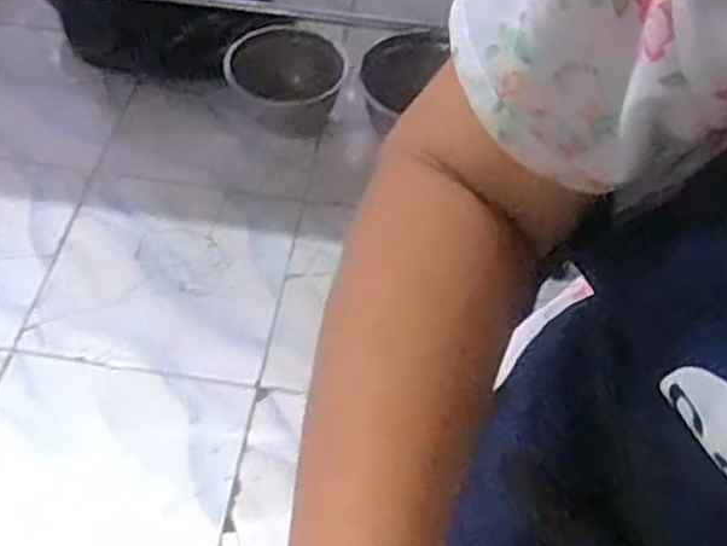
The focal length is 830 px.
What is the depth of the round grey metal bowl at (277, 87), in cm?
160.4
